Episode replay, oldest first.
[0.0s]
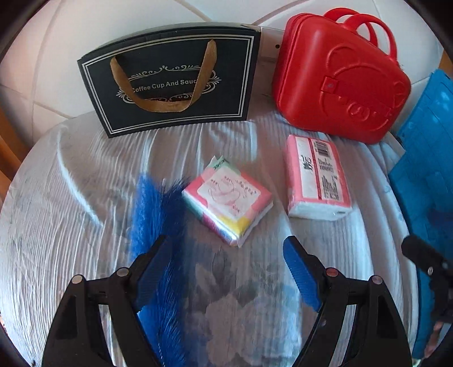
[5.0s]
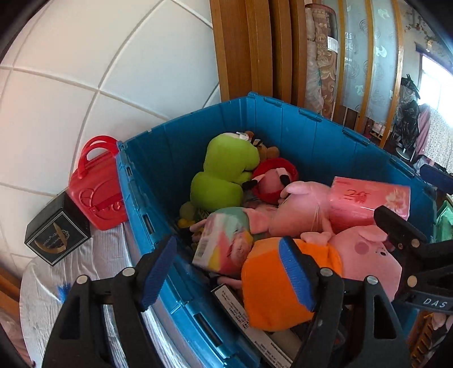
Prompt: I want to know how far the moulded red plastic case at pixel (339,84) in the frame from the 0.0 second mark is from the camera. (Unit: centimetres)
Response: about 19.7 centimetres

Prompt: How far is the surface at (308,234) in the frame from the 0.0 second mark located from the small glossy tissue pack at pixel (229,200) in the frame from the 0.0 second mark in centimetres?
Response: about 12.0 centimetres

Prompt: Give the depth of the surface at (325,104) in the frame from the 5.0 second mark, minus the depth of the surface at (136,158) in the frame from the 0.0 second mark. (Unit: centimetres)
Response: 61.3 centimetres

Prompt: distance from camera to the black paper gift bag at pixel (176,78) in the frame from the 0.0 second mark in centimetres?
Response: about 21.1 centimetres

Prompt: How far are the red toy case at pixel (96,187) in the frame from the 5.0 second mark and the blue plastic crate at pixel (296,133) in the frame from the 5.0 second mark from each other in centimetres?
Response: about 56.7 centimetres

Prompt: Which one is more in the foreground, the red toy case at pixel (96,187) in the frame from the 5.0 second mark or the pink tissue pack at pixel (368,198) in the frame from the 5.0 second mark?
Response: the pink tissue pack

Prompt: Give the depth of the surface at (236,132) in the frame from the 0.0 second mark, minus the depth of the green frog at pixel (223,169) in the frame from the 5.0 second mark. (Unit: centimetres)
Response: -10.9 centimetres

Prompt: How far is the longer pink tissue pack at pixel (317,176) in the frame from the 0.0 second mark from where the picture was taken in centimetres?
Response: about 19.6 centimetres

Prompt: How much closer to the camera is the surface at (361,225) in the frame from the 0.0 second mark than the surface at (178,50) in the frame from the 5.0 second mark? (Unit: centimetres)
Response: 24.2 centimetres

